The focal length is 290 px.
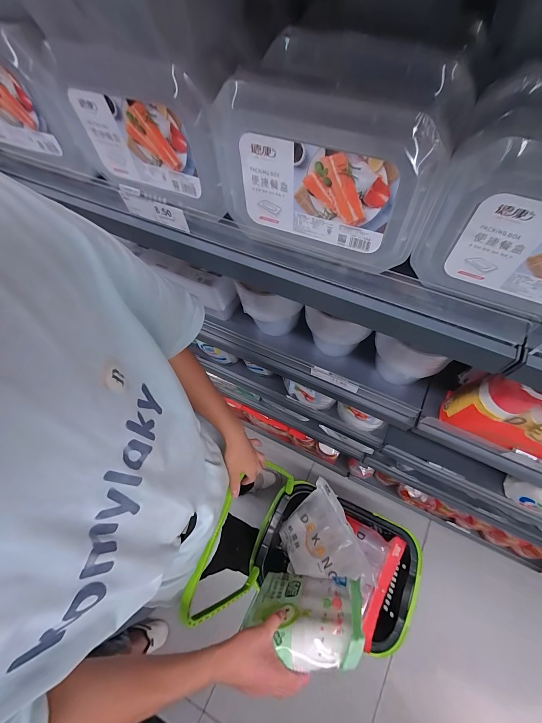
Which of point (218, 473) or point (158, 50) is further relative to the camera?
point (218, 473)

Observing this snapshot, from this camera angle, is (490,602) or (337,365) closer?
(337,365)

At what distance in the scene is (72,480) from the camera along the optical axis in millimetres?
252

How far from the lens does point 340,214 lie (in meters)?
0.288

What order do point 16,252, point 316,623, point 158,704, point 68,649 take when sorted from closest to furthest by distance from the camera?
point 16,252 → point 68,649 → point 158,704 → point 316,623

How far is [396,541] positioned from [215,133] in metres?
1.192

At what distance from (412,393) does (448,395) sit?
65mm

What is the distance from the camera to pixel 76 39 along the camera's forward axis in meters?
0.302

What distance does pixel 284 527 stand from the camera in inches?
40.56

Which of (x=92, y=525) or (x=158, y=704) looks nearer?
(x=92, y=525)

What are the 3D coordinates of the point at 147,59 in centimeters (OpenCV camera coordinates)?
(-10.5, -26.4, 27.8)

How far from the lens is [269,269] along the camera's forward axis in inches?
13.87

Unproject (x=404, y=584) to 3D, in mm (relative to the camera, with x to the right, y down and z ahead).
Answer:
(471, 778, 940)

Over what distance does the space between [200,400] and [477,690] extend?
1.750 m

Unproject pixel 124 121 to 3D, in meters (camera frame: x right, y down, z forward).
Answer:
(-0.154, -0.257, 0.339)

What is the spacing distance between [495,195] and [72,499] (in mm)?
416

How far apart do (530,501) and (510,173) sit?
809mm

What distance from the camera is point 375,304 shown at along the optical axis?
318 mm

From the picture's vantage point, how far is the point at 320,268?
0.345m

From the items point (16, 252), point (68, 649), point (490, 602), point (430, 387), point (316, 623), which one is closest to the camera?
point (16, 252)

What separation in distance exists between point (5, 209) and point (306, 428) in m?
1.040

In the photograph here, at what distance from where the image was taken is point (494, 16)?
27.6 centimetres

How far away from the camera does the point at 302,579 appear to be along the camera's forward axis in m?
0.627
